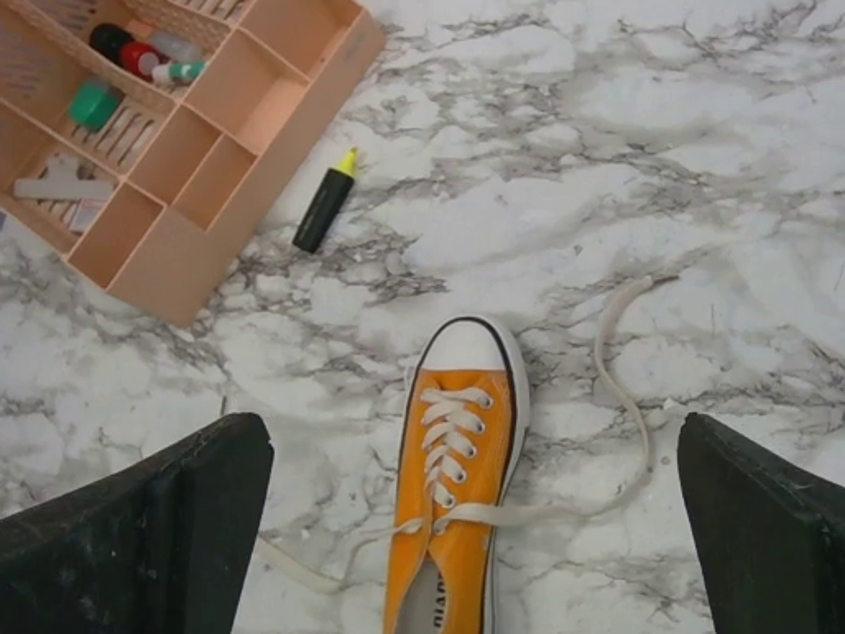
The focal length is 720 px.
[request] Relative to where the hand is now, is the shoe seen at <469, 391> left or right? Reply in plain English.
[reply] Left, I think.
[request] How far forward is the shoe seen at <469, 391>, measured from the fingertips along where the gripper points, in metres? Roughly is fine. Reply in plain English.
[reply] Around 0.19 metres to go.
